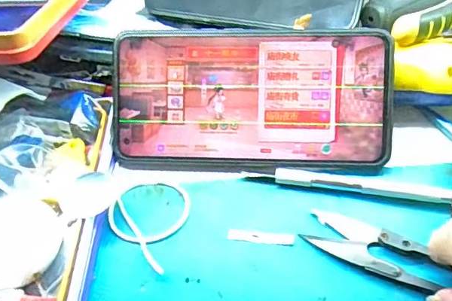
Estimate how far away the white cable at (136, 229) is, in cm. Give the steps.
Endpoints: (183, 189), (150, 266)
Real size ≈ 4.5 cm
Size in pixels = √((183 - 150)² + (266 - 189)²) = 84 px
Focal length ≈ 460 px
Distance = focal length · real size / size in pixels = 460 · 4.5 / 84 = 24.6 cm
